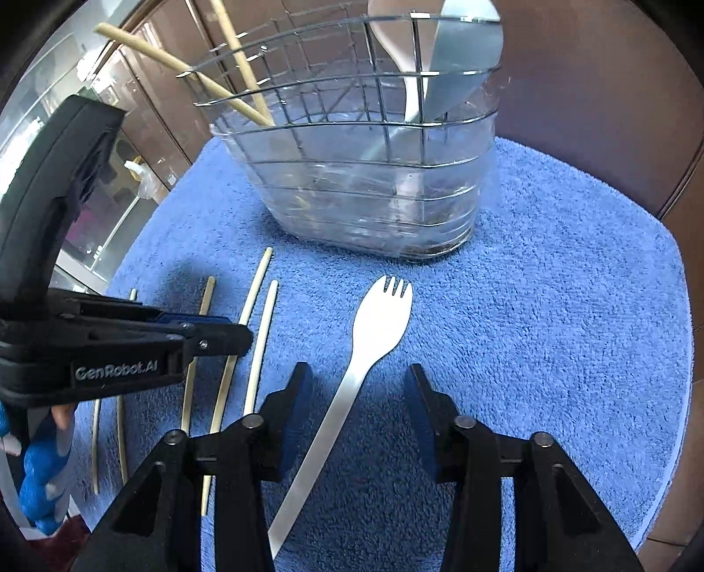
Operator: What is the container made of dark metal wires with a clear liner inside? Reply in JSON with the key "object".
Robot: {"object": "wire basket"}
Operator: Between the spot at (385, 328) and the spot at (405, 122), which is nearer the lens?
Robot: The spot at (405, 122), by the look of it.
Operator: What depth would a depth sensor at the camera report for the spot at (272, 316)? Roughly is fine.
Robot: Somewhere near 163 millimetres.
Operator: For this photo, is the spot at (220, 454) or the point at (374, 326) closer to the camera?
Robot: It looks like the spot at (220, 454) is nearer.
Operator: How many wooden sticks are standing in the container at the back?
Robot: Two wooden sticks are standing in it.
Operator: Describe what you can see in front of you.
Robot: A white fork lies on a blue towel between my gripper's two dark fingers, with several thin wooden sticks to its left. Behind it is a wire basket with a clear liner, holding more sticks and some utensils. Another black gripper reaches in from the left, with a blue-gloved hand beneath it.
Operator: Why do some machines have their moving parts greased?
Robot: Grease reduces friction and wear between the parts as they move against each other.
